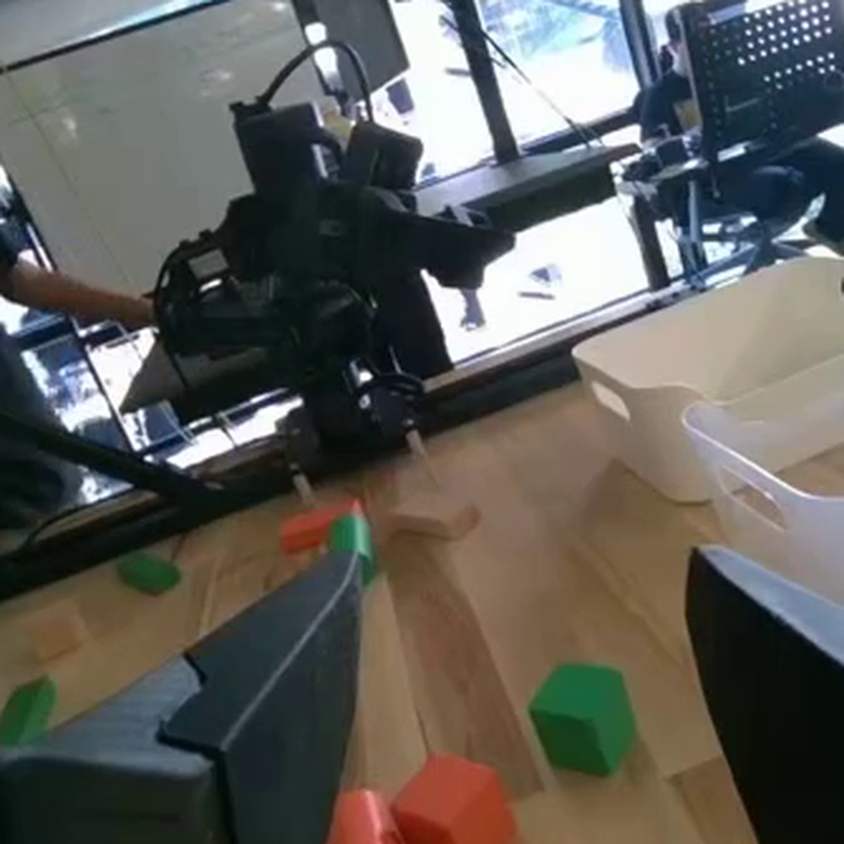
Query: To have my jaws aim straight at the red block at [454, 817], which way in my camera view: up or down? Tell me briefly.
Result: Down, toward the red block at [454, 817].
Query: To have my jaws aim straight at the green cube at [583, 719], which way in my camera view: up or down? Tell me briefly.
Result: Down, toward the green cube at [583, 719].
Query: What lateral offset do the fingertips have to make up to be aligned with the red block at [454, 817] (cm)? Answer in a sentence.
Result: My estimate is 1.1 cm to the left.
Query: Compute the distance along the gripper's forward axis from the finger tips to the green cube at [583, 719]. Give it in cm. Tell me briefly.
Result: Still 16.2 cm.
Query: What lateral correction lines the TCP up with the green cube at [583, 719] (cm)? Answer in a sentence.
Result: I'd say 3.9 cm to the right.
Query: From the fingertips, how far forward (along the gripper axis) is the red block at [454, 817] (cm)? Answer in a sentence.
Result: That'd be 12.9 cm.
